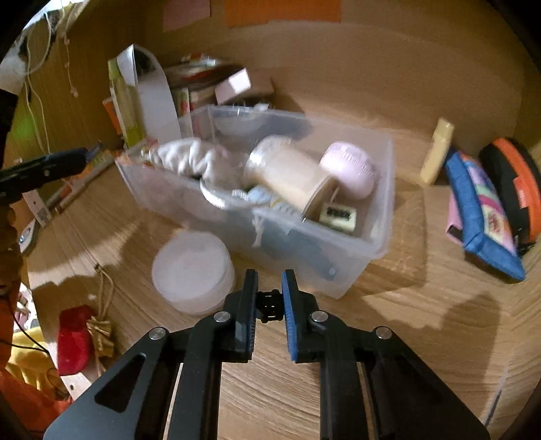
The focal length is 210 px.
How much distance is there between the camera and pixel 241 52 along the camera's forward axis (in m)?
0.277

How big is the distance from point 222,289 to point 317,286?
0.070 m

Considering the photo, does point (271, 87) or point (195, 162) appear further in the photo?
point (271, 87)

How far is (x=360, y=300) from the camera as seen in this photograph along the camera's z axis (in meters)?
0.146

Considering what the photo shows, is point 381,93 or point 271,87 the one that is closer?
point 381,93

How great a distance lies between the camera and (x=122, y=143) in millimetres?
393

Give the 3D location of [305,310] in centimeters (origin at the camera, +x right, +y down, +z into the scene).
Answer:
(1.6, 3.6, 8.3)

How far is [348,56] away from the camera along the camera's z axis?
0.704 feet

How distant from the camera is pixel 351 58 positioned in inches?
8.45

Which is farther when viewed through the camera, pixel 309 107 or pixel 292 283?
pixel 309 107

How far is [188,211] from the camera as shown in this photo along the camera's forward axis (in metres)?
0.171

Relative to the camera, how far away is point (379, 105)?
247 mm

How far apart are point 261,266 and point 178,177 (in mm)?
98

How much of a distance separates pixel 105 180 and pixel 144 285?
274 millimetres

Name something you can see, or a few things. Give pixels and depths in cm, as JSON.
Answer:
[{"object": "white round lid", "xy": [191, 267], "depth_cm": 14.2}]

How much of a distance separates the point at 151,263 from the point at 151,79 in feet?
0.995

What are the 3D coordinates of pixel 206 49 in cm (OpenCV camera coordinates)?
(-12.2, -34.7, 29.2)

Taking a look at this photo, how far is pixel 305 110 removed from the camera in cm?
31.5
